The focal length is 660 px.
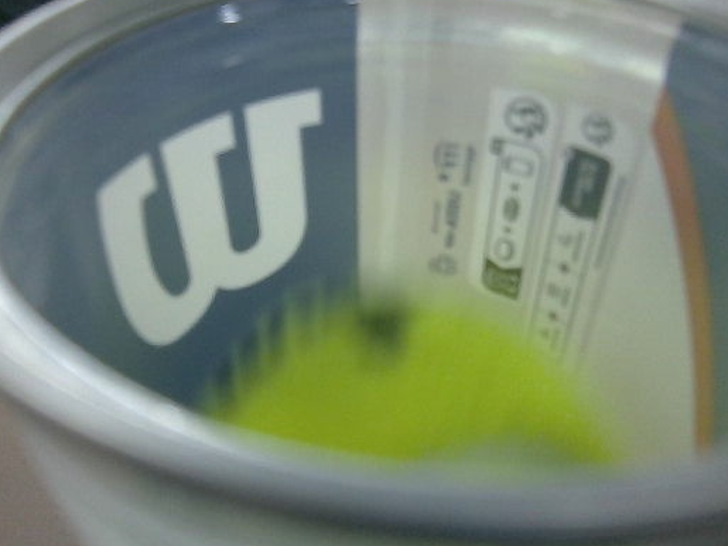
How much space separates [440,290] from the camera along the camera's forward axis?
0.586 ft

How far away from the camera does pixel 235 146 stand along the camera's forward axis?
14.5 cm

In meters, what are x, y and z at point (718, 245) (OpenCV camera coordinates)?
(0.074, -0.006, 0.139)

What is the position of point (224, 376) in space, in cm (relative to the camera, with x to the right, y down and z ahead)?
(-3.5, 2.6, 16.4)

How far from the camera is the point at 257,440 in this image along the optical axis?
160mm

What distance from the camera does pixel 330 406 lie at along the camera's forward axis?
17.4 cm

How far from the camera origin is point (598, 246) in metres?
0.158

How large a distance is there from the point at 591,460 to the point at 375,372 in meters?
0.059

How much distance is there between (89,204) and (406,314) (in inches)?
3.54

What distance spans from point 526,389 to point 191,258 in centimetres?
9.4

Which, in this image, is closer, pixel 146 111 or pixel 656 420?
pixel 146 111

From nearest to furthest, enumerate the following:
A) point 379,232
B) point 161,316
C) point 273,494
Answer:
1. point 273,494
2. point 161,316
3. point 379,232

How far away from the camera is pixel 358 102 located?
0.506 feet

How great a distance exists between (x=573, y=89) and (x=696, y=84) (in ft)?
0.080

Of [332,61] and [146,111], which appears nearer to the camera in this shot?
[146,111]

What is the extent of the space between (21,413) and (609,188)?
128 mm

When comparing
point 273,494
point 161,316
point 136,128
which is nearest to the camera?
point 273,494

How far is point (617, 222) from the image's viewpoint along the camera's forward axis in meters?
0.154

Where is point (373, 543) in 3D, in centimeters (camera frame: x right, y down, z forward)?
(0.1, 2.5, 6.2)

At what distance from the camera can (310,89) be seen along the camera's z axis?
150 millimetres

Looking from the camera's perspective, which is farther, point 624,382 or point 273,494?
point 624,382

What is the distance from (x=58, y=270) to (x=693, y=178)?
0.417 feet

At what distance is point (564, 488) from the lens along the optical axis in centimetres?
6.3
